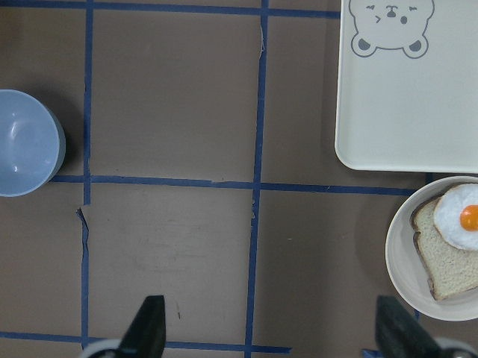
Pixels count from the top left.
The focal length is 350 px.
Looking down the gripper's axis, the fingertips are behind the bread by 30.6 cm.
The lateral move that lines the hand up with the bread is 27.5 cm to the right.
